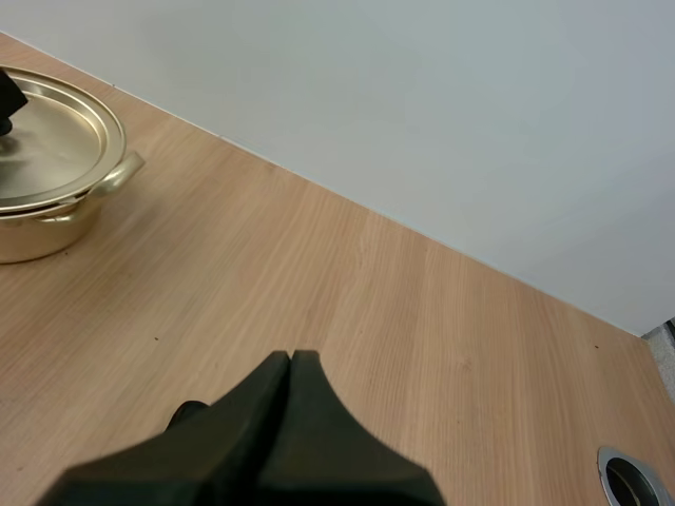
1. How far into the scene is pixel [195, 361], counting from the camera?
Along the camera's viewing axis, pixel [195, 361] is 305 mm out.
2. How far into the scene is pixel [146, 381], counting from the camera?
Along the camera's viewing axis, pixel [146, 381] is 284 mm out.
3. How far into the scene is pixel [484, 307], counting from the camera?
Along the camera's viewing axis, pixel [484, 307] is 465 mm out.
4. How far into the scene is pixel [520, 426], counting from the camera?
Along the camera's viewing axis, pixel [520, 426] is 374 mm out.
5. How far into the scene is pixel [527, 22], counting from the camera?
Along the camera's viewing axis, pixel [527, 22] is 344 mm out.
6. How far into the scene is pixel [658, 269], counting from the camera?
Along the camera's viewing axis, pixel [658, 269] is 469 mm out.
